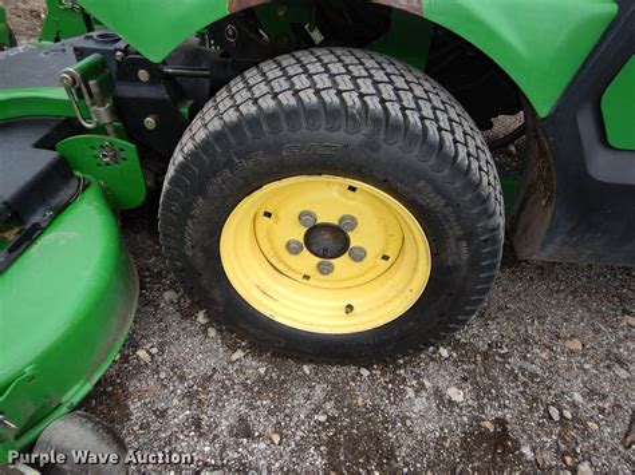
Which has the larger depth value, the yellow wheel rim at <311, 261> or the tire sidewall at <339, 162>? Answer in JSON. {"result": "yellow wheel rim"}
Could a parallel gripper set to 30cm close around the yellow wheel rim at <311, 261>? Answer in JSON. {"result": false}
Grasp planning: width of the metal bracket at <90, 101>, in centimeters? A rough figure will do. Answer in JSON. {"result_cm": 6}
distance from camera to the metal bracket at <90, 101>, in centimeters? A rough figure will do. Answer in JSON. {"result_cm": 130}
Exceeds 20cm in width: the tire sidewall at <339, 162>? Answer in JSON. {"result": true}
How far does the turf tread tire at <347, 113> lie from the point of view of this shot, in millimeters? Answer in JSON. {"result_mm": 1094}
